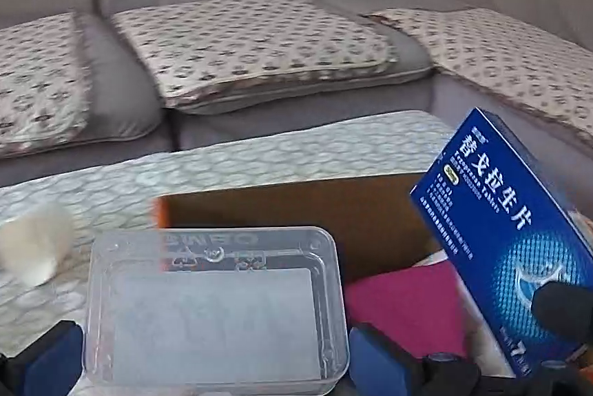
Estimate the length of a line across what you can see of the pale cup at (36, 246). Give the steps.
Physical span ≈ 5.1 cm
Endpoints: (21, 215), (53, 279)
Apparent span = sqrt((53 - 21)^2 + (279 - 215)^2) = 72 px
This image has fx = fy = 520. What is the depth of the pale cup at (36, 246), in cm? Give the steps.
Distance = focal length * physical span / apparent span = 520 * 5.1 / 72 = 36.8 cm
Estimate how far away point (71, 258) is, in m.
0.383
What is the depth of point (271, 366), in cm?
12.6
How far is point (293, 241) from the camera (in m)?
0.144
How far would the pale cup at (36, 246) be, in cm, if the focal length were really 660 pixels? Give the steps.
Distance = focal length * physical span / apparent span = 660 * 5.1 / 72 = 46.7 cm
